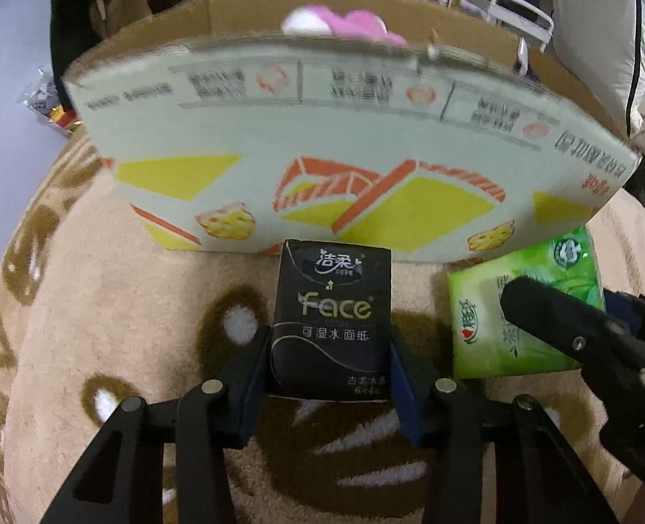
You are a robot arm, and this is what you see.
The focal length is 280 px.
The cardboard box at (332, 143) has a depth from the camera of 3in.
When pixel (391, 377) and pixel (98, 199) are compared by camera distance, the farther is pixel (98, 199).
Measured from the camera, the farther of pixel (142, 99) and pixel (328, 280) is pixel (328, 280).
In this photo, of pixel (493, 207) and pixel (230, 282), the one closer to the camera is pixel (493, 207).
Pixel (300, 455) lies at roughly 4in from the camera.
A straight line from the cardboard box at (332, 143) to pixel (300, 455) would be 5in long.
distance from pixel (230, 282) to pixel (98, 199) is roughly 6in
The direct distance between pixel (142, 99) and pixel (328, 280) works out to 4in.
